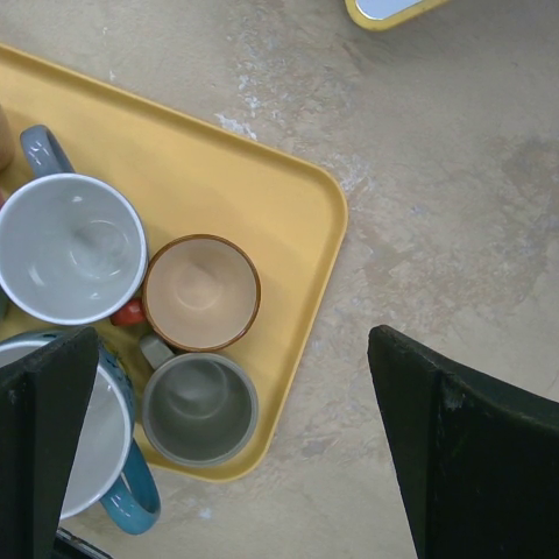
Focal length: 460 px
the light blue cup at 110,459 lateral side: Left
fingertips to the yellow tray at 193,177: 6.8 inches
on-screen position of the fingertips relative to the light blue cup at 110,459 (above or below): Above
